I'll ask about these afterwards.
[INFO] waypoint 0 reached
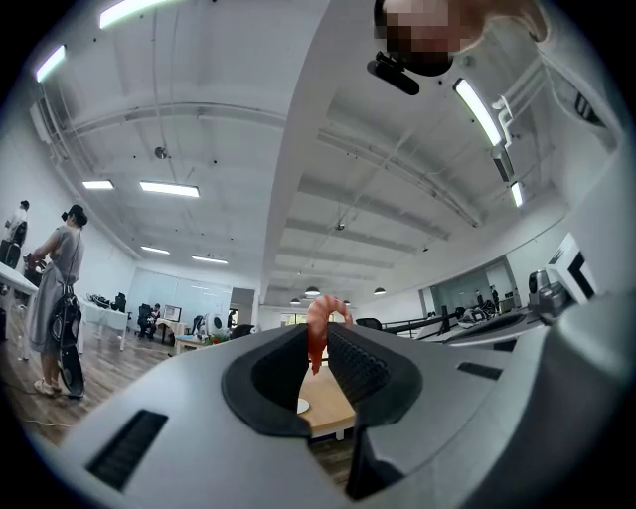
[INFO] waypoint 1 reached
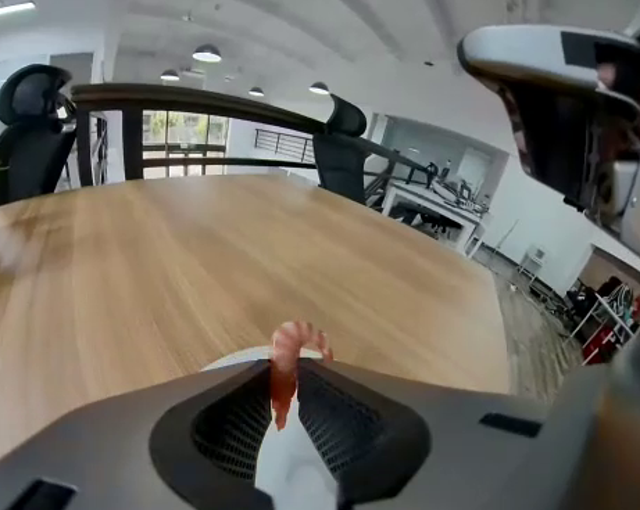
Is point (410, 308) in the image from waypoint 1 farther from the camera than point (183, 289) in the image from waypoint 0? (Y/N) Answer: N
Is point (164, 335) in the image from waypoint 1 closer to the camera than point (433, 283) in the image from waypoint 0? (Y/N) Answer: Y
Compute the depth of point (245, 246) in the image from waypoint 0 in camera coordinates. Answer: 5.02 m
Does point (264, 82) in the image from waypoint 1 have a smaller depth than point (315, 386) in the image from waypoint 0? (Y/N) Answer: N
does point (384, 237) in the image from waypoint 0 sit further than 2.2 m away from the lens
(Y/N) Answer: Y
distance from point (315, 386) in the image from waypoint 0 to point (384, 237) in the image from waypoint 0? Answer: 4.86 m
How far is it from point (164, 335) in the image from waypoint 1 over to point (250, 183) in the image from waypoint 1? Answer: 0.55 m
